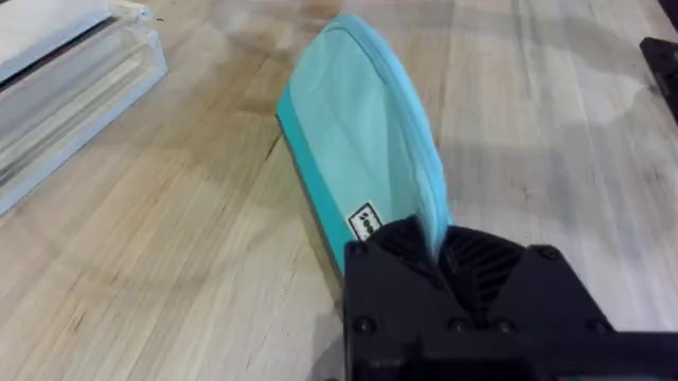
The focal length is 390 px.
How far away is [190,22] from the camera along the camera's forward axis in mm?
392

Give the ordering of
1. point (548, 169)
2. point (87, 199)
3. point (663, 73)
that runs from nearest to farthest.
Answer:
point (87, 199) < point (548, 169) < point (663, 73)

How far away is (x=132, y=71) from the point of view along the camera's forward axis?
1.048 ft

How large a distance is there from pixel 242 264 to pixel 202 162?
91mm

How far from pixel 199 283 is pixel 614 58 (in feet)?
1.620

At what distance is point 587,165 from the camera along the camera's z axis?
1.092 ft

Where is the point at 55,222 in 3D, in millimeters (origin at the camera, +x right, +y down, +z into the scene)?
(-180, 18, 248)

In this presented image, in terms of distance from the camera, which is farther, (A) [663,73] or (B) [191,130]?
(A) [663,73]

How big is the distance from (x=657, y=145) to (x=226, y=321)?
0.405m

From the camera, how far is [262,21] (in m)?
0.407

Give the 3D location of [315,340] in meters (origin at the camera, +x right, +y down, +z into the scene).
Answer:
(-0.012, 0.085, 0.224)

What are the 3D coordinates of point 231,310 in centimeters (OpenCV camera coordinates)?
(-6.2, 6.9, 22.8)

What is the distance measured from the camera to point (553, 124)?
0.359m

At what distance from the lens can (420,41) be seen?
1.362 feet

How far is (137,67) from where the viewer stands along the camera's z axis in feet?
1.060

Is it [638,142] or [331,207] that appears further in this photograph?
[638,142]

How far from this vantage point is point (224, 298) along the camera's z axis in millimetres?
232

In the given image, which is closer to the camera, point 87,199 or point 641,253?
point 87,199

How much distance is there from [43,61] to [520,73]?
1.377 ft

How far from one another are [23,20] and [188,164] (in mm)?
147

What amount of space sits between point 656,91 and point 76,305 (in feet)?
1.805

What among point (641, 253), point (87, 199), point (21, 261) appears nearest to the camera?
point (21, 261)

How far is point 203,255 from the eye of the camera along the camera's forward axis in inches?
9.69
